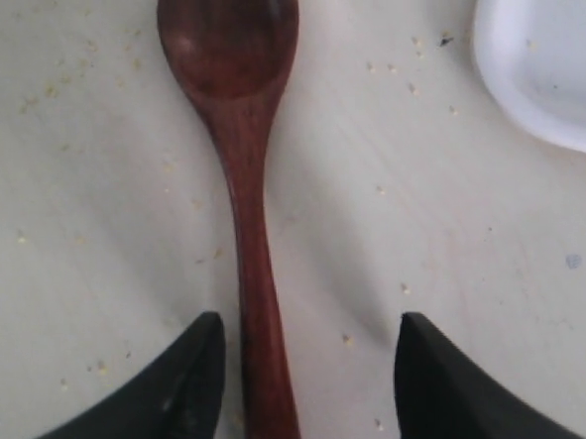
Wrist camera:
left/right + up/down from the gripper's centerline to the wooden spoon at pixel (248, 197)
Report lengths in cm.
2 cm to the left, 3 cm up
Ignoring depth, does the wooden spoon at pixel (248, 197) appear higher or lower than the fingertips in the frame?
higher
